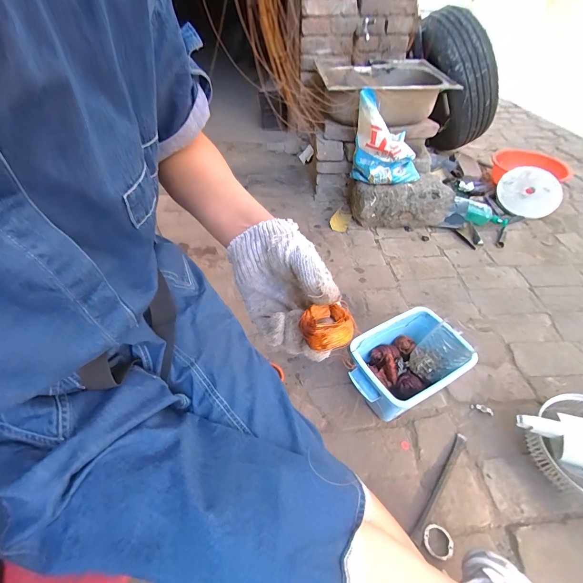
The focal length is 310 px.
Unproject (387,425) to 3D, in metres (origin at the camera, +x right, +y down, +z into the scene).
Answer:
(0.242, 0.335, 0.779)

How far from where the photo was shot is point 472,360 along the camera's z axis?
2.365ft

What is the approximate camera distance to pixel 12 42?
0.15 m

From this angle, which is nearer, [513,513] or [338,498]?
[338,498]

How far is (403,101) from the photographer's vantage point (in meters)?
1.22

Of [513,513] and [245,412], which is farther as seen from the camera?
[513,513]

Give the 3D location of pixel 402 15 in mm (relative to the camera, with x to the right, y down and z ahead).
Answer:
(490, -1216, 1370)

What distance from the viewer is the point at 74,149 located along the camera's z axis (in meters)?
0.20

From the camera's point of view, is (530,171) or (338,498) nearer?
(338,498)

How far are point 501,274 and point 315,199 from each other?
0.85 m

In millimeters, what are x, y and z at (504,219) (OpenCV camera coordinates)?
(922, -310, 1345)

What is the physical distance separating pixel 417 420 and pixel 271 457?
0.56 metres

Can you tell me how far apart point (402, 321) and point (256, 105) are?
5.050 feet

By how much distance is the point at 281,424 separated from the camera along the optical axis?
0.41m

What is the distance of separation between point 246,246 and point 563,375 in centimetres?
101.0

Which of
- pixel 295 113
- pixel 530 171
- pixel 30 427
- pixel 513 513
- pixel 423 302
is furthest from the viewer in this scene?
pixel 295 113

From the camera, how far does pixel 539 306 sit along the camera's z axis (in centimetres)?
103.5

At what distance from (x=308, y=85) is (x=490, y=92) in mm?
863

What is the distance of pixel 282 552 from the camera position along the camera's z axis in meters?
0.29

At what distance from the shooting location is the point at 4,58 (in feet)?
0.49

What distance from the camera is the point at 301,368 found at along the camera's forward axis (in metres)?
0.89

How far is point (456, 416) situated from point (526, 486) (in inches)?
7.10

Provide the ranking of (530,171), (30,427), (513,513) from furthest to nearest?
(530,171) > (513,513) > (30,427)
